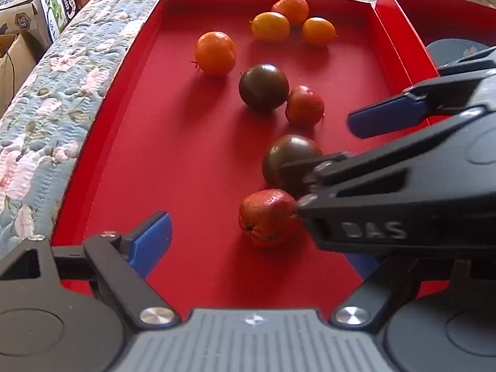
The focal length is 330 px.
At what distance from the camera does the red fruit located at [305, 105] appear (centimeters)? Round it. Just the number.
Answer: 24
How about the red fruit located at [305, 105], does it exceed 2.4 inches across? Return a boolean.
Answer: False
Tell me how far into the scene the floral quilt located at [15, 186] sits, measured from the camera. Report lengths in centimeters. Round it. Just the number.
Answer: 20
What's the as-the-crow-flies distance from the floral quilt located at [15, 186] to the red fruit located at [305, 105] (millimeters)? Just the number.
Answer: 231
